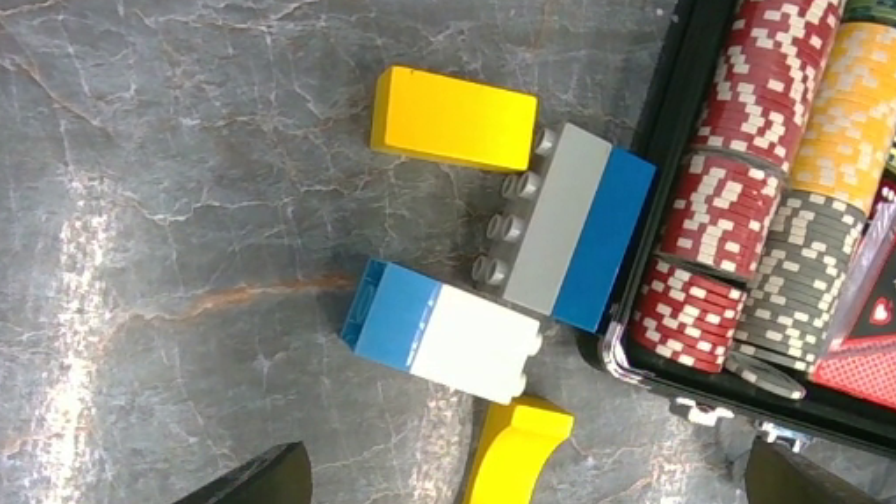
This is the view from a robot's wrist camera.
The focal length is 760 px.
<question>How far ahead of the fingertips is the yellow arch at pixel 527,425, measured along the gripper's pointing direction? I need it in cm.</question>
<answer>Something like 8.0 cm.</answer>
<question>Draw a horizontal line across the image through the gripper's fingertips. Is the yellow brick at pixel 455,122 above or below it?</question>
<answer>The yellow brick at pixel 455,122 appears above the gripper's fingertips in the image.</answer>
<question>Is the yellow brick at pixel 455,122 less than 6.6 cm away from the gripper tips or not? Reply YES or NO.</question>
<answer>NO</answer>
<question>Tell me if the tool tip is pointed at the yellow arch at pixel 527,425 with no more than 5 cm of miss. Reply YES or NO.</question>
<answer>NO</answer>
